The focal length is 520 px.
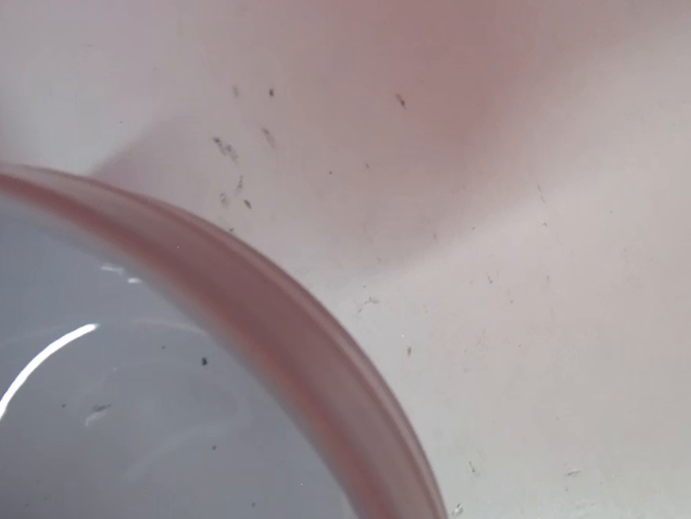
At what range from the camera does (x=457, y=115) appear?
0.239 meters

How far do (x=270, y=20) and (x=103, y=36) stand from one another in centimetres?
10.9

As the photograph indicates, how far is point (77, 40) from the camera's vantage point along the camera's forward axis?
345mm

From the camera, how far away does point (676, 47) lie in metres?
0.196

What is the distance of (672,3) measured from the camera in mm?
197

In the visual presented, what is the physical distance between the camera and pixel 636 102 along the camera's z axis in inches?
8.00

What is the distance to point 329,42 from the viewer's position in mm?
270

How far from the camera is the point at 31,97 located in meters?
0.363

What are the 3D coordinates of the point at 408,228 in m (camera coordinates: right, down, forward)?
(0.032, -0.013, 0.251)

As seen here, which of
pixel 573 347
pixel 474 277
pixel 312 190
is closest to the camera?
pixel 573 347

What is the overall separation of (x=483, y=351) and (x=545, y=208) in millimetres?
68

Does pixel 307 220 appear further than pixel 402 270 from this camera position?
Yes

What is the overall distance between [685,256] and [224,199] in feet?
0.754

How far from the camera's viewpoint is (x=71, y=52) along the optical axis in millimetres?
347

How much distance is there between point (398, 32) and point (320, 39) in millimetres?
41

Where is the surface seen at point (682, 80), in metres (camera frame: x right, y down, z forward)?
(0.138, -0.069, 0.195)

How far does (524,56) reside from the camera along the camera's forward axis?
0.225 m

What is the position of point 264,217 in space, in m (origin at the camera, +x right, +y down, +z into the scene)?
(-0.039, -0.020, 0.289)

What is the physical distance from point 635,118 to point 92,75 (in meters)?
0.298

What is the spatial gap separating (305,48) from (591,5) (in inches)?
5.45

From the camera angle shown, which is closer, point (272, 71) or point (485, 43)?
point (485, 43)

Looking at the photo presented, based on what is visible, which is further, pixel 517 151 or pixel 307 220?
pixel 307 220

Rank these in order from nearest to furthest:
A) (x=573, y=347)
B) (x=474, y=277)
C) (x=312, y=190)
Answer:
(x=573, y=347), (x=474, y=277), (x=312, y=190)
